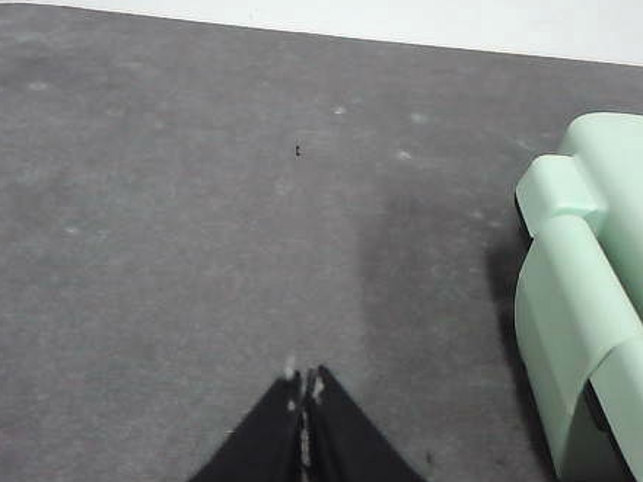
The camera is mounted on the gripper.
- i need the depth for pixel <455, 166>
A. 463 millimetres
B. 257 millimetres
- A
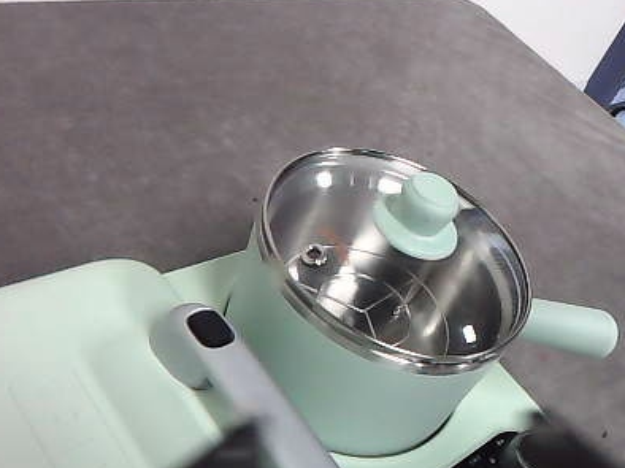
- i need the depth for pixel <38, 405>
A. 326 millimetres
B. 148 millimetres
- A
